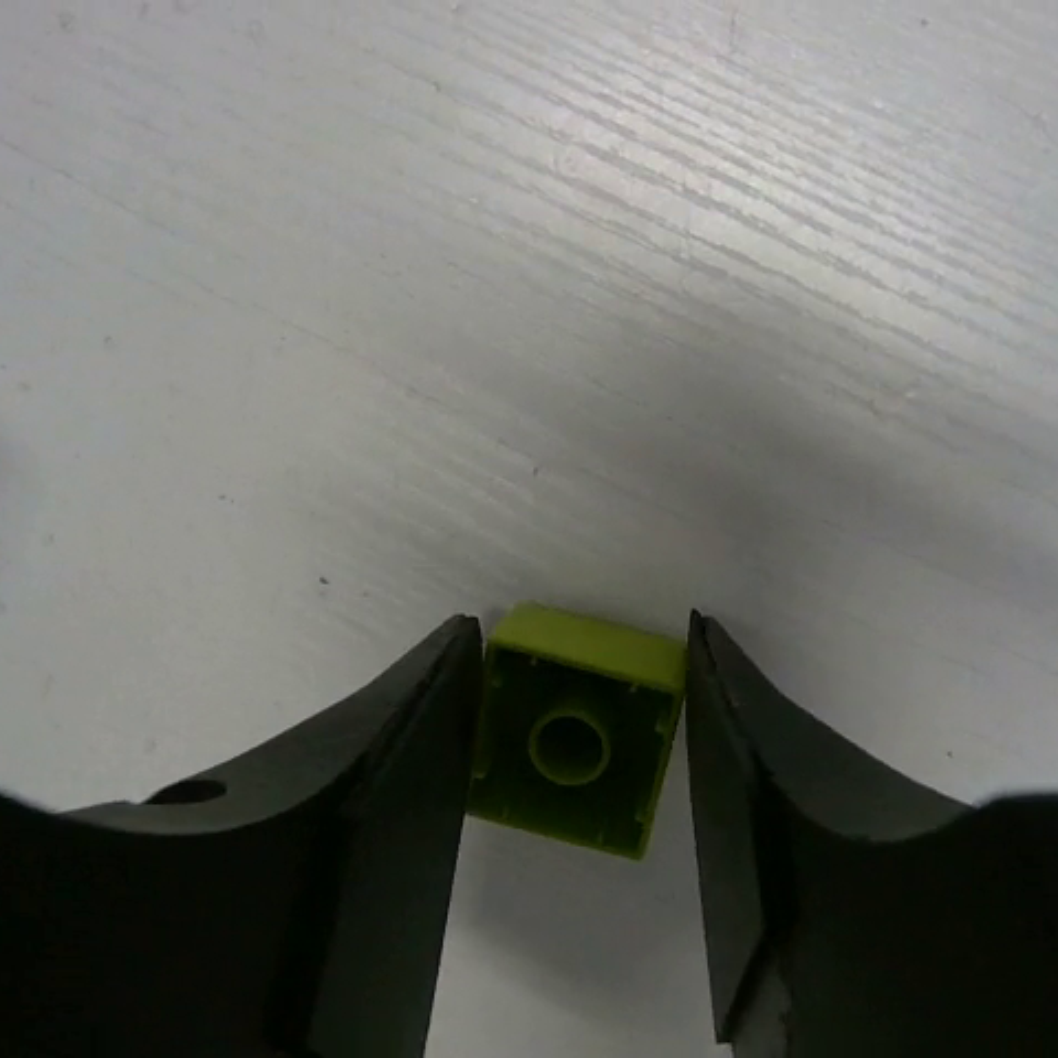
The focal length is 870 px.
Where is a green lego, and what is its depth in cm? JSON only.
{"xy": [583, 704], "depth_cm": 13.6}
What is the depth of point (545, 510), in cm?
15.2
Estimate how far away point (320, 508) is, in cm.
15.7
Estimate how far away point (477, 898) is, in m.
0.172
